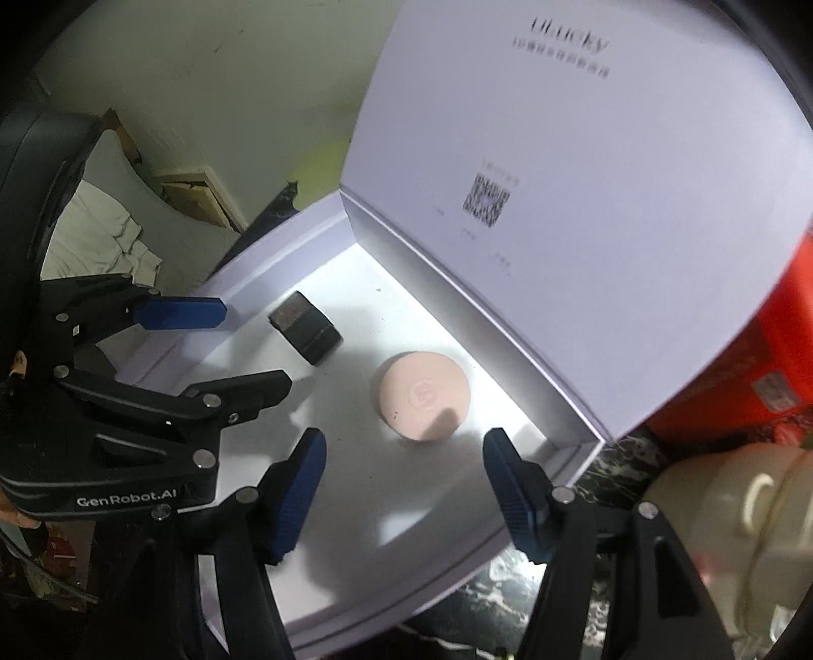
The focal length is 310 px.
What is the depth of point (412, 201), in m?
0.155
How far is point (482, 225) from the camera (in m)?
0.130
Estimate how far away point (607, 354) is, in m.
0.105
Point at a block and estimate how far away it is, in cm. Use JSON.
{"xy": [305, 330], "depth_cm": 18.2}
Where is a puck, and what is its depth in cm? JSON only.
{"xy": [422, 396], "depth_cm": 16.9}
